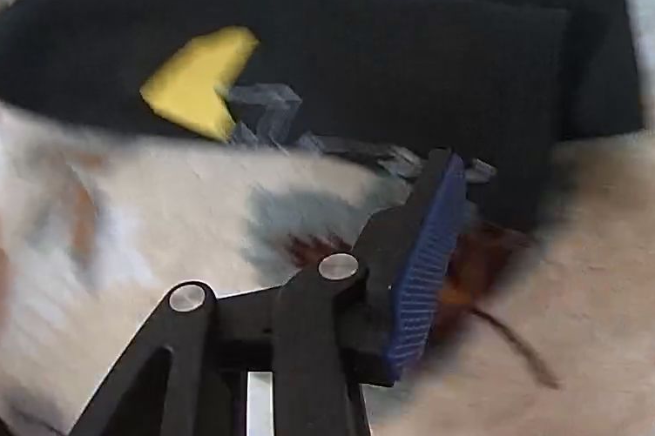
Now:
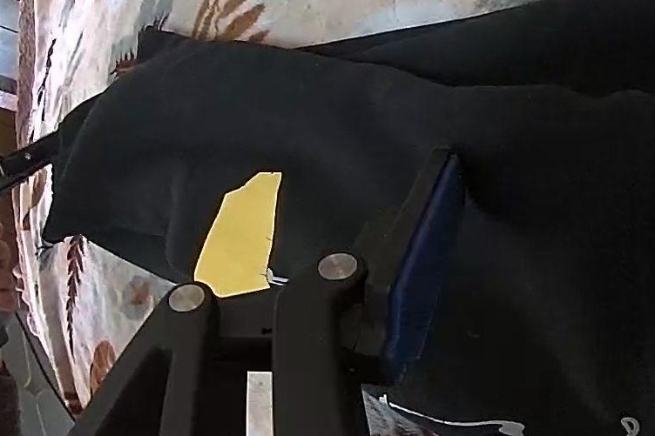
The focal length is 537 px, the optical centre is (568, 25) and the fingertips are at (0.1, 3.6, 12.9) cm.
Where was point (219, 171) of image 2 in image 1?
[191, 27]
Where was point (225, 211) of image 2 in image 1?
[187, 49]
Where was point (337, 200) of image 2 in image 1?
[300, 52]
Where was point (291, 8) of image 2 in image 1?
out of view
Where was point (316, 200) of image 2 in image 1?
[282, 52]
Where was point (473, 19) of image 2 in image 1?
out of view
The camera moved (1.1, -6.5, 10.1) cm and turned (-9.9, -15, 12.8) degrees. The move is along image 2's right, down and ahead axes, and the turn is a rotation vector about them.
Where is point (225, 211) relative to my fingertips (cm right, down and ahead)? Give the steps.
Match in image 1: (187, 49)
Lens distortion: too large to triangulate
Depth by eye ≈ 16.7 cm
Right of the camera ≈ -13.3 cm
Down from the camera ≈ 7.2 cm
Offset = (right, down, depth) - fingertips = (-13.3, 7.2, 16.7) - (0.1, 3.6, 12.9) = (-13.4, 3.6, 3.8) cm
Would the fingertips close on that exact spot? no
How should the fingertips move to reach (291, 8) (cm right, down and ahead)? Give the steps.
Match in image 1: out of view, so can't triangulate
Depth by eye ≈ 22.4 cm
Right of the camera ≈ -12.8 cm
Down from the camera ≈ -0.8 cm
Offset = (right, down, depth) - fingertips = (-12.8, -0.8, 22.4) - (0.1, 3.6, 12.9) = (-12.9, -4.4, 9.5) cm
Would the fingertips close on that exact spot? no
